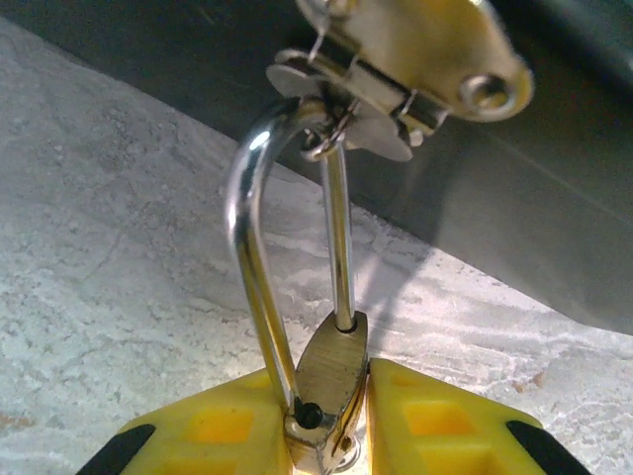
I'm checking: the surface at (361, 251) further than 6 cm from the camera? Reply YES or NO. YES.
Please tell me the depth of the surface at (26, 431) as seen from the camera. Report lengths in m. 0.09 m.
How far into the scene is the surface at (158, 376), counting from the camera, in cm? 10 cm.
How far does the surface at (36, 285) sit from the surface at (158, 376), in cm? 4 cm.
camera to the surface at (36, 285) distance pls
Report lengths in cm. 9 cm.
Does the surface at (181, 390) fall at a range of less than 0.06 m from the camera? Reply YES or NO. NO.
